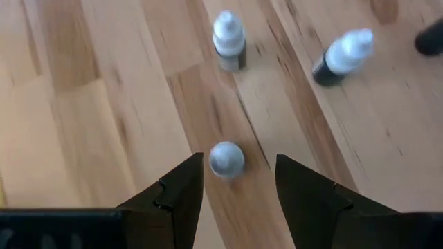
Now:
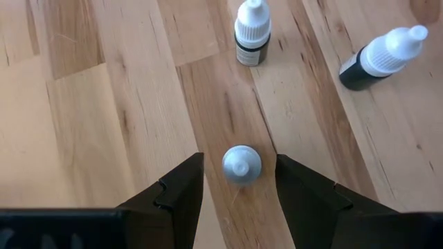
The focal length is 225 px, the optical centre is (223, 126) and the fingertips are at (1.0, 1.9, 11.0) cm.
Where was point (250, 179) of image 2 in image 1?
[236, 172]
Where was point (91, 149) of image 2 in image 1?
[94, 157]
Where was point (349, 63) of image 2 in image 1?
[318, 64]
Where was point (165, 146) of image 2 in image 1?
[161, 149]
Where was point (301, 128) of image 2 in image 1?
[282, 125]
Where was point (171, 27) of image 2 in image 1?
[159, 41]
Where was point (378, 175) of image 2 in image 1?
[355, 164]
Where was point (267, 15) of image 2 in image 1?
[239, 27]
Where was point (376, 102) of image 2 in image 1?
[347, 96]
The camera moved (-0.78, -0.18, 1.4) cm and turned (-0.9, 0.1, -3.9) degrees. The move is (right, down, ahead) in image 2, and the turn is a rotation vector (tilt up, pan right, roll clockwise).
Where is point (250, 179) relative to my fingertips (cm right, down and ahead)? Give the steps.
In image 1: (236, 172)
Lens distortion: small
Corrected for the turn = (236, 172) rotated by (0.9, -0.1, 3.9) degrees = (233, 169)
Disparity in x = 233 - 250 = -17 px
Pixels from centre = 233 - 223 = 10 px
Depth = (focal length * move right - pixels from centre * move ahead) / disparity = (225 * (-0.78) - 10 * 1.4) / (-17) = (-175.5 - 14) / (-17) = -189.5 / (-17) = 11.1 cm
Right of the camera = (x - centre x) * depth / focal length = (250 - 223) * 11.1 / 225 = 1.3 cm
Down from the camera = (y - centre y) * depth / focal length = (179 - 126) * 11.1 / 225 = 2.6 cm
From the fingertips = (right, down, depth) - fingertips = (1.3, 2.6, 11.1) - (1.0, 1.9, 11.0) = (0.3, 0.7, 0.1) cm
Between the fingers? yes
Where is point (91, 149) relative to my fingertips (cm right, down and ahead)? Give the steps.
In image 1: (94, 157)
Lens distortion: small
Corrected for the turn = (94, 157) rotated by (0.9, -0.1, 3.9) degrees = (92, 145)
Disparity in y = 145 - 149 = -4 px, too small to triangulate
Depth by eye ~ 14.2 cm
Right of the camera = (x - centre x) * depth / focal length = (91 - 223) * 14.2 / 225 = -8.3 cm
Down from the camera = (y - centre y) * depth / focal length = (149 - 126) * 14.2 / 225 = 1.5 cm
From the fingertips = (right, down, depth) - fingertips = (-8.3, 1.5, 14.2) - (1.0, 1.9, 11.0) = (-9.3, -0.4, 3.2) cm
Between the fingers? no
